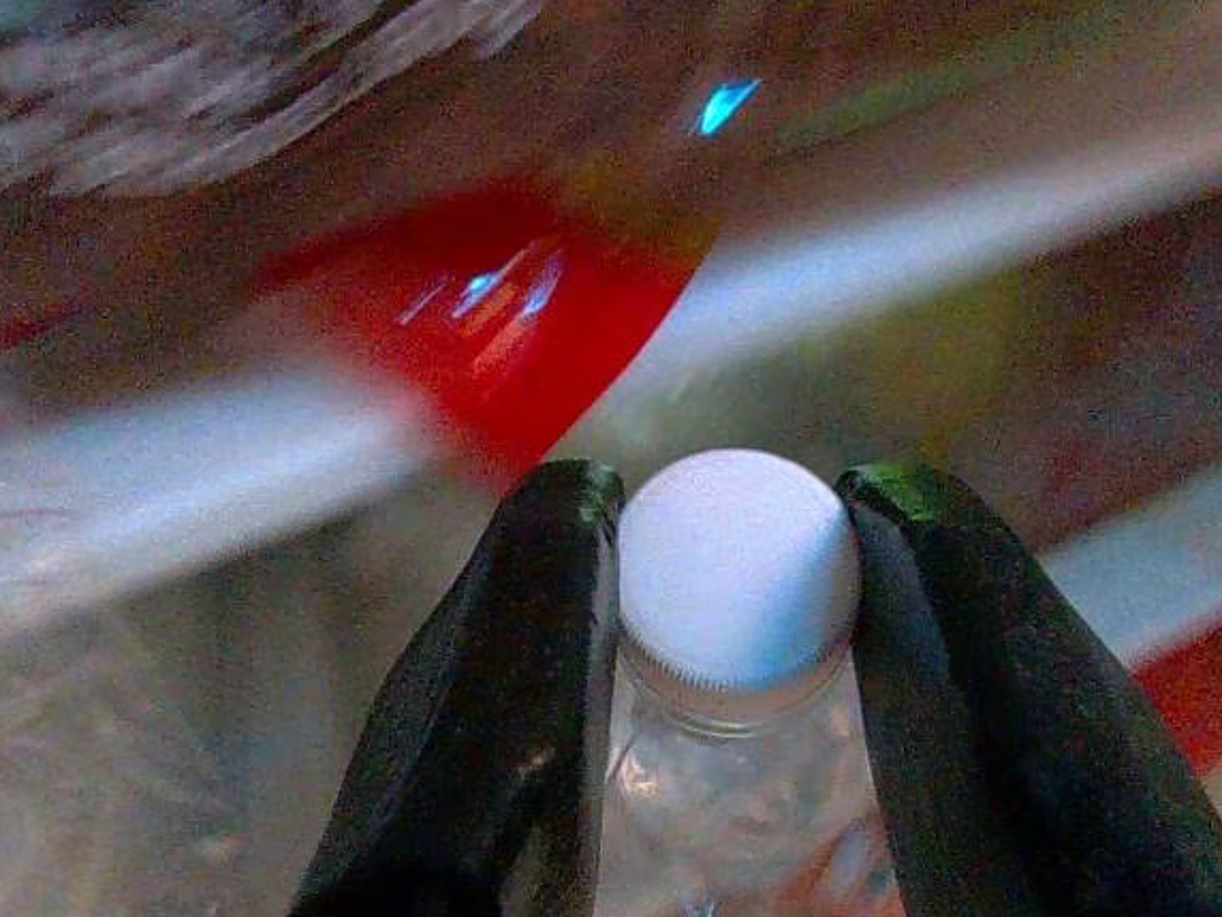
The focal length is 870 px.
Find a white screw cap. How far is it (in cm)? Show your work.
Pixel: (740, 571)
Edges: (733, 449), (741, 697)
Size in pixels = sqrt((741 - 733)^2 + (697 - 449)^2) = 248 px
Physical size ≈ 2.6 cm
Depth = focal length * physical size / size in pixels = 870 * 2.6 / 248 = 9.1 cm
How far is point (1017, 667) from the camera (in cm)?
6.2
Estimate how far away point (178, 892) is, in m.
0.195
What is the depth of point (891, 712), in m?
0.078
